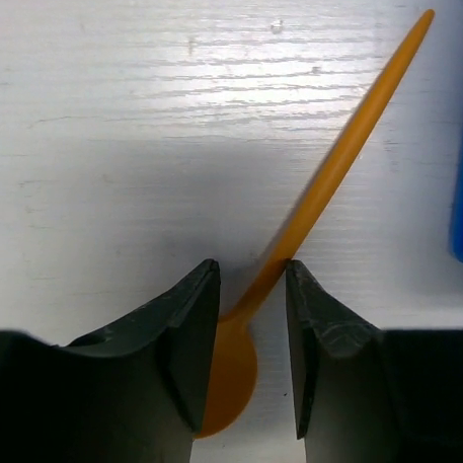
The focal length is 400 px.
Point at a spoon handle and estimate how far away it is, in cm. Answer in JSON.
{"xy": [360, 126], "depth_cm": 14.1}
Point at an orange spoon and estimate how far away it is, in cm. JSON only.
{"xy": [234, 367], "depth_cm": 15.0}
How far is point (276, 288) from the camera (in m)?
0.154
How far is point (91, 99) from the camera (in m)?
0.135
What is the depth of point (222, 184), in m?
0.144
